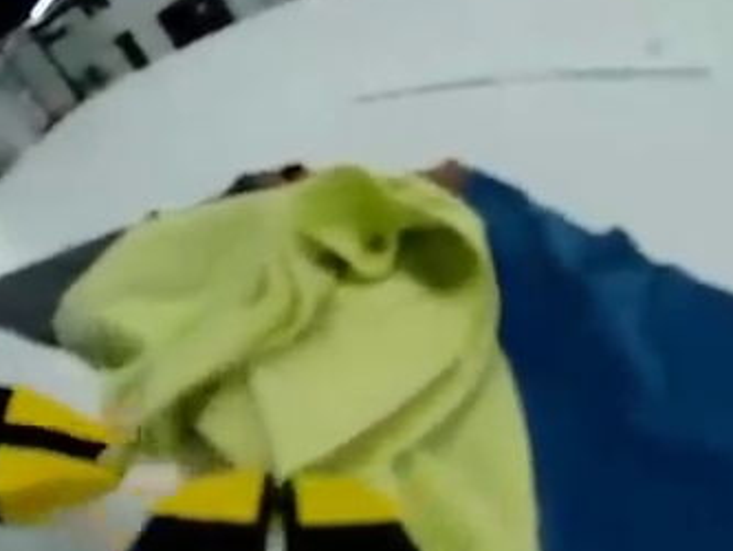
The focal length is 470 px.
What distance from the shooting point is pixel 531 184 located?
23.6 cm

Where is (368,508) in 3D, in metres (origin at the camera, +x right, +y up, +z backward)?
(0.003, -0.052, -0.096)

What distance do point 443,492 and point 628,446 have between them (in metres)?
0.065

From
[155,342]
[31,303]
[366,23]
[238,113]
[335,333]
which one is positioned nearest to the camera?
[335,333]

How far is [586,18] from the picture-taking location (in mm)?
346

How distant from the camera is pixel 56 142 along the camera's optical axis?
108.3cm

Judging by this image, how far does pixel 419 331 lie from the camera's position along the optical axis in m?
0.154

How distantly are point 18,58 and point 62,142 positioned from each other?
4.982m

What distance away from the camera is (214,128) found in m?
0.489

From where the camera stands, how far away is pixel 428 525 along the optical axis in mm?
121

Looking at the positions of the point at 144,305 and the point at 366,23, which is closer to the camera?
the point at 144,305

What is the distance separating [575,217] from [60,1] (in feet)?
18.463

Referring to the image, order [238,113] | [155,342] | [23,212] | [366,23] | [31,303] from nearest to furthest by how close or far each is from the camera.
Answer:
[155,342] → [31,303] → [238,113] → [366,23] → [23,212]

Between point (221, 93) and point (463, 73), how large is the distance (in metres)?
0.381

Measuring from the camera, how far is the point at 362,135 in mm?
339

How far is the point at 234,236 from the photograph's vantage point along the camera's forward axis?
192 mm

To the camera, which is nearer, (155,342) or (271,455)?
(271,455)

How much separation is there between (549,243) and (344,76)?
1.088 feet

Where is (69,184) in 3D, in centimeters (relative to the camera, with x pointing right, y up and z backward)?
(-48.0, 14.9, -63.1)

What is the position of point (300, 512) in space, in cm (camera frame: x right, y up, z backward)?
(-1.2, -5.2, -9.2)

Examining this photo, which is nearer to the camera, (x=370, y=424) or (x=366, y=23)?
(x=370, y=424)

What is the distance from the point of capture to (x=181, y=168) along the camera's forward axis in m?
0.444

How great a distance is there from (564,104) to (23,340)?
1.559ft
